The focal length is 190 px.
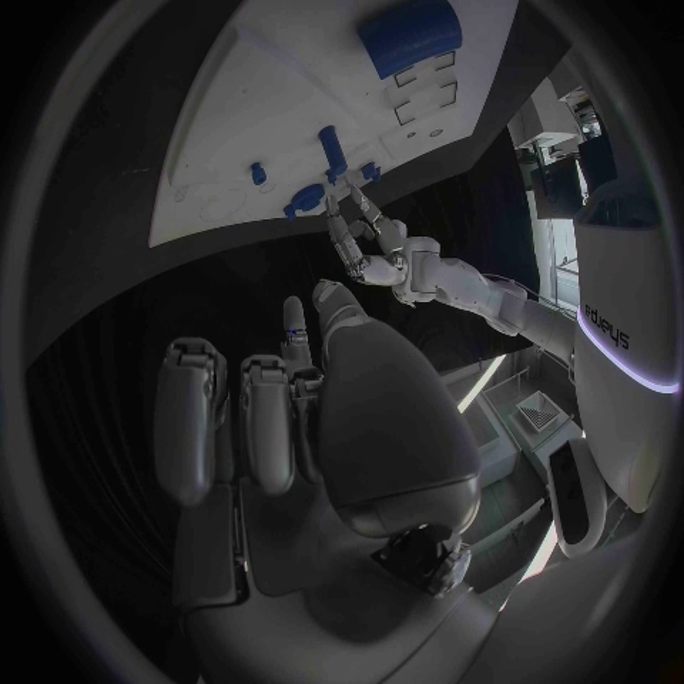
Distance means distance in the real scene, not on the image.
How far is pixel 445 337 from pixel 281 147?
1.57 metres

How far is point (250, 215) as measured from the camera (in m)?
0.26

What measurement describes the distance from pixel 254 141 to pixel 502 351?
2044 millimetres

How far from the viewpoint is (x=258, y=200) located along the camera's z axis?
0.23 meters

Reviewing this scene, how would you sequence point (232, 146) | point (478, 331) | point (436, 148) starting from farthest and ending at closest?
1. point (478, 331)
2. point (436, 148)
3. point (232, 146)

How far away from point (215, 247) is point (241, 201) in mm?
127

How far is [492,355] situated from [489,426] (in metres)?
1.09

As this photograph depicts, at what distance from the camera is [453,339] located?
55.65 inches

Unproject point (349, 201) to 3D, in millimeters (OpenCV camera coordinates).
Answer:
(34, -296, 457)

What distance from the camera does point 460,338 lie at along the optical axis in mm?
1405

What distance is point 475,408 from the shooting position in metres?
2.30

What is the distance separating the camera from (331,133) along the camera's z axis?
0.452 feet

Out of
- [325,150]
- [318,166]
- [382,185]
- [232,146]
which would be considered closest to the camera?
[232,146]

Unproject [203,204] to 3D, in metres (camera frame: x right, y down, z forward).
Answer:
(-0.149, -0.121, 0.161)

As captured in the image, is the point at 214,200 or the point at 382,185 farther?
the point at 382,185

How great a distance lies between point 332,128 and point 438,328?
145.1cm

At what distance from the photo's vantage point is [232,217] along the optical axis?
233mm

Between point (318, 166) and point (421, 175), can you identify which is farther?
point (421, 175)

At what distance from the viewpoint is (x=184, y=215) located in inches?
6.11

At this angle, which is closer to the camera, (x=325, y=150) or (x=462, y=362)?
(x=325, y=150)

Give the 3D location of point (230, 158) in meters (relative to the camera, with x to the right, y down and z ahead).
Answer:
(-0.087, -0.119, 0.114)

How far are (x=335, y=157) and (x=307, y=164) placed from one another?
0.07 meters

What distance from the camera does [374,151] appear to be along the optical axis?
0.23m
